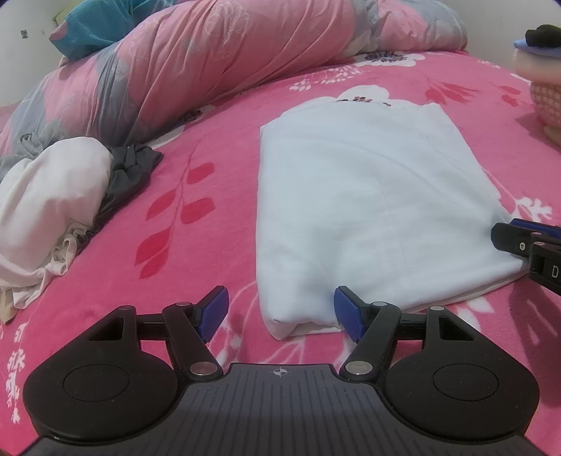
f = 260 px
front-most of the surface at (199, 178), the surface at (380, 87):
the surface at (199, 178)
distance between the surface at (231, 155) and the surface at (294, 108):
14.3 cm
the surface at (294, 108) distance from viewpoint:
39.7 cm
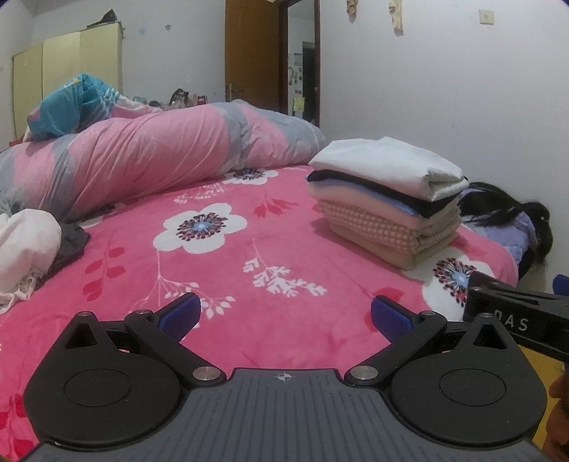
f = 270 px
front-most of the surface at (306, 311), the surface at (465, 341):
the surface at (465, 341)
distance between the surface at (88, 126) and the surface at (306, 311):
96.5 cm
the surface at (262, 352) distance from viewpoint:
30.1 cm
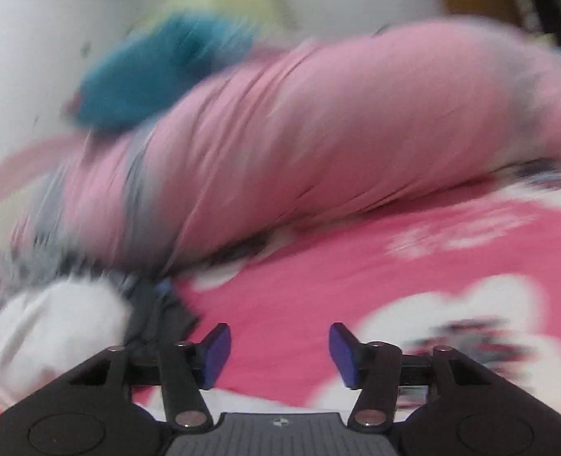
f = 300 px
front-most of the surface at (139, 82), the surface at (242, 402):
the surface at (242, 402)
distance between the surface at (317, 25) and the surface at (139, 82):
169.7 cm
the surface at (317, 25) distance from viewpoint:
170.4 cm
